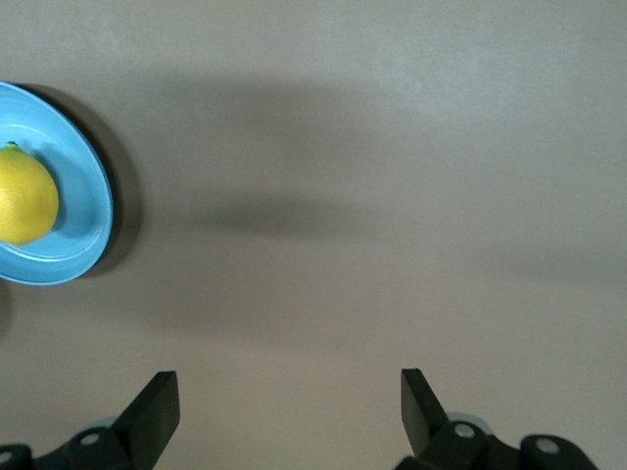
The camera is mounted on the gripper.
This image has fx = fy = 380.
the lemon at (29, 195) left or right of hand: left
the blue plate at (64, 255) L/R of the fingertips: left
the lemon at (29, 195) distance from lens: 0.328 metres
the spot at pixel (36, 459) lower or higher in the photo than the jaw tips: lower
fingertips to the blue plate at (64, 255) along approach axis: 0.231 metres
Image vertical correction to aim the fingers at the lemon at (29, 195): up
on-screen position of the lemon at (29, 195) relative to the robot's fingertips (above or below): above
